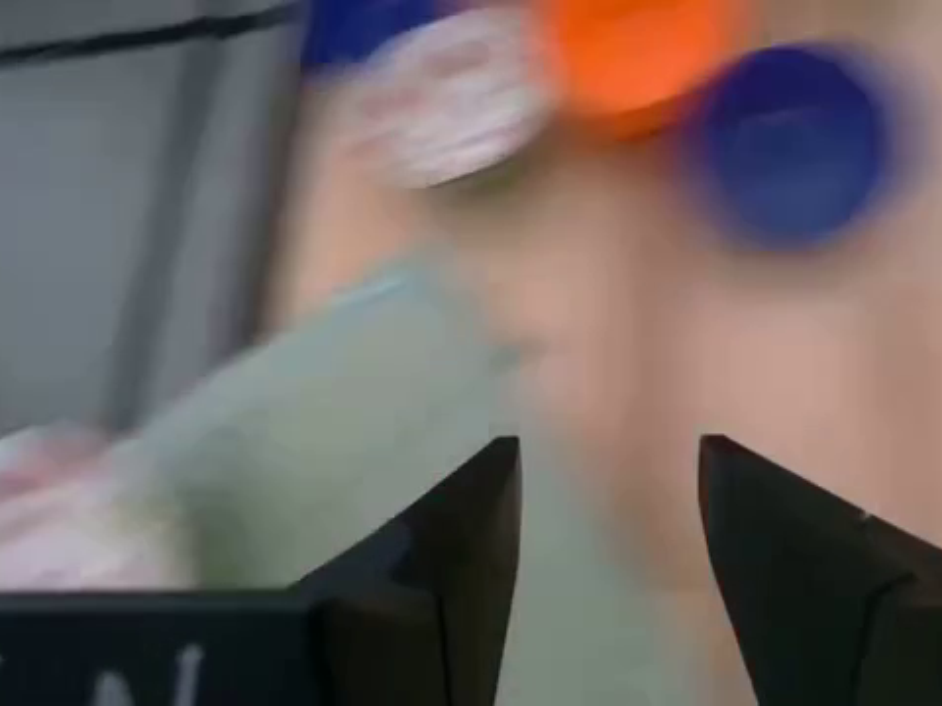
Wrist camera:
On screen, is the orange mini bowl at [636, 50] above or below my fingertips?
above
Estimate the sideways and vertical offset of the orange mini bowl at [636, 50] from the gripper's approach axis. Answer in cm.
right 3.8 centimetres / up 10.3 centimetres
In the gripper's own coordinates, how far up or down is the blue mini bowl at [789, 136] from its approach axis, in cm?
up 5.2 centimetres
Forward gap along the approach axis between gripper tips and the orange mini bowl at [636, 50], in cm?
34.1 centimetres
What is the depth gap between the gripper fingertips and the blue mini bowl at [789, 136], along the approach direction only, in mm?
300 millimetres
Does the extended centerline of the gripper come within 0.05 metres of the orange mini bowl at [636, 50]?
no
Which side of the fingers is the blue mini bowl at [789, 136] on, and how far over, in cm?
right 12.6 centimetres
